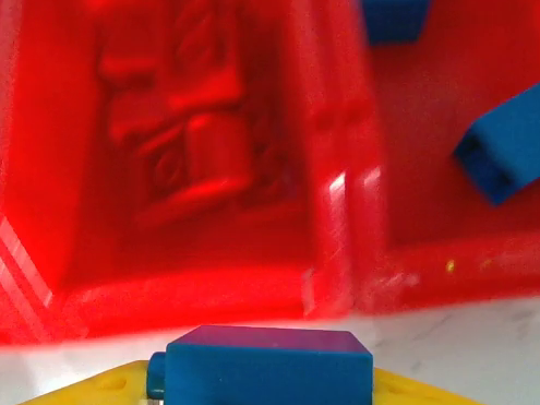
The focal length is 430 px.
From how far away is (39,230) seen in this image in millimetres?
153

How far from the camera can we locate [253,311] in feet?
0.528

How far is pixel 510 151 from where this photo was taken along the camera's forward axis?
168mm

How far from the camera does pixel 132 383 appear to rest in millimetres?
78

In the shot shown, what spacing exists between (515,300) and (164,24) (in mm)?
188

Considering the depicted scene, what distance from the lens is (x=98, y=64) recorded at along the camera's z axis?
0.214m

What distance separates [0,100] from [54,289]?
0.071m

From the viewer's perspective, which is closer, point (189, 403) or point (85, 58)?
point (189, 403)

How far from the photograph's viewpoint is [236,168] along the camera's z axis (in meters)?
0.176

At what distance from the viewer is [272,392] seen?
7.0 centimetres

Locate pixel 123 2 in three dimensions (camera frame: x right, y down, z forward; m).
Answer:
(-0.073, -0.100, 0.215)

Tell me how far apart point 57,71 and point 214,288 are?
0.116 meters

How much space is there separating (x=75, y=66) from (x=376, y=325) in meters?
0.181

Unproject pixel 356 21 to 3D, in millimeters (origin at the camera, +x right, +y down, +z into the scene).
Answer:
(28, -58, 142)

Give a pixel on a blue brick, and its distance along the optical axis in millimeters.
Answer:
(270, 396), 70 millimeters

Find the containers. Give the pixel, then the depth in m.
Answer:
(335, 177), 0.128 m

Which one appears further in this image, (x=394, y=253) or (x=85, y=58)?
(x=85, y=58)

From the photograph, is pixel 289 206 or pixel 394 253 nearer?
pixel 394 253

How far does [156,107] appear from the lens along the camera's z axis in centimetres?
19.1
